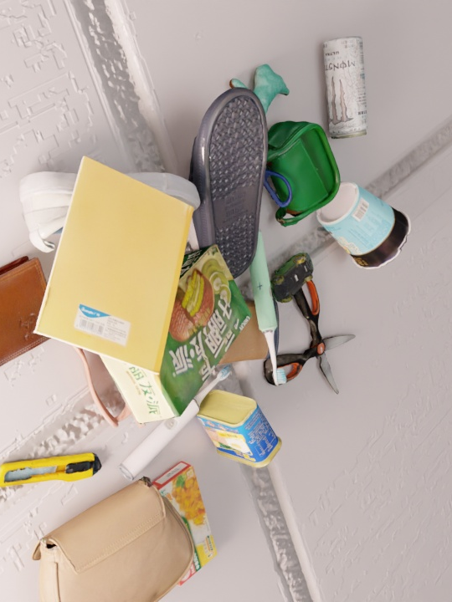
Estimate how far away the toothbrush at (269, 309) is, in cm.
108.6
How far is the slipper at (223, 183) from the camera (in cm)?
101.1
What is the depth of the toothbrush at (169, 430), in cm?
103.9
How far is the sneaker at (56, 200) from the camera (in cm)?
89.2
